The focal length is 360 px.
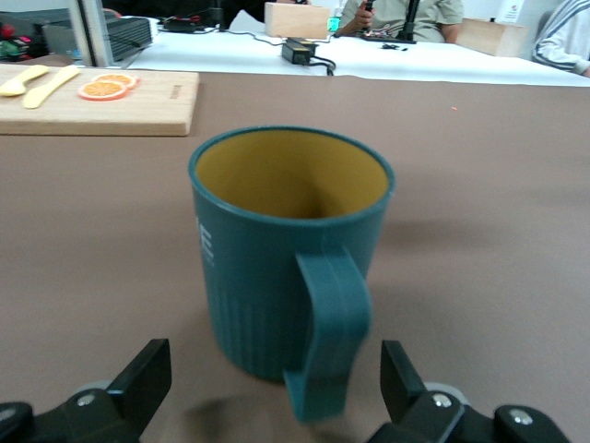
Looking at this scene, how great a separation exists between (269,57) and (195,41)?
0.251 metres

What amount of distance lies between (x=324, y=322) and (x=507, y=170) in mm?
374

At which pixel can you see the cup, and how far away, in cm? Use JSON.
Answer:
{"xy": [277, 240], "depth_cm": 11.9}

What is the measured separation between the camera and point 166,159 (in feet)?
1.152

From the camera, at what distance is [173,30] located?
1077mm

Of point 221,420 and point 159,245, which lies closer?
point 221,420

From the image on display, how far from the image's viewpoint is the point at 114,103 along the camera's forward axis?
0.426 meters

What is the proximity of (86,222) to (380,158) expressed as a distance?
217 millimetres

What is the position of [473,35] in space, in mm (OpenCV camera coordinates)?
(657, -710, 1326)

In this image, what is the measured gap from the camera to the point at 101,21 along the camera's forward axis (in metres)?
0.571

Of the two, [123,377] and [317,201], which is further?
[317,201]

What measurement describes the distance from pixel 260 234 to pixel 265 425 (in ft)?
0.291

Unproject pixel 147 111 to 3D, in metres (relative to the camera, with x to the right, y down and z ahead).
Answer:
(-0.176, -0.133, 0.415)

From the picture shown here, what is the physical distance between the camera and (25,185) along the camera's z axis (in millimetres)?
294

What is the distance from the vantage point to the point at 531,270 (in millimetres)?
252

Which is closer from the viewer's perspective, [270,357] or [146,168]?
[270,357]

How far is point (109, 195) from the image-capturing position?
29.0cm

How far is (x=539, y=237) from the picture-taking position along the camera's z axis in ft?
0.945
